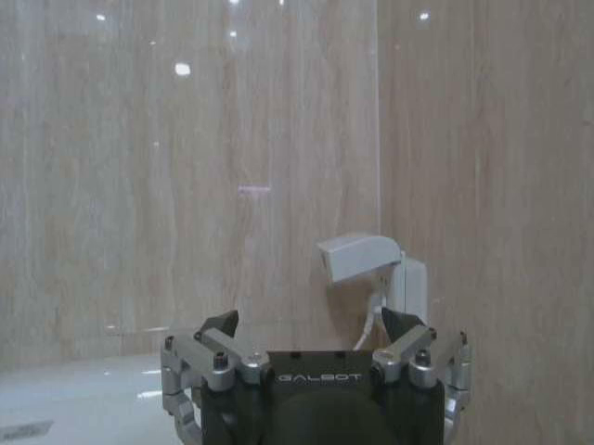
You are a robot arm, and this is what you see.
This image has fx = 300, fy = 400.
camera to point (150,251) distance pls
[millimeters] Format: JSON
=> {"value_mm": 465}
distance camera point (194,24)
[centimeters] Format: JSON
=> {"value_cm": 50.7}
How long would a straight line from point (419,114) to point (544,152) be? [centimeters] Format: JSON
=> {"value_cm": 22.6}
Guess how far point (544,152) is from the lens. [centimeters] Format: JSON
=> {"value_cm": 30.9}
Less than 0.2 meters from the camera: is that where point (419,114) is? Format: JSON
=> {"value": false}
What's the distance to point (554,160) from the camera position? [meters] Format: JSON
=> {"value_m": 0.299}
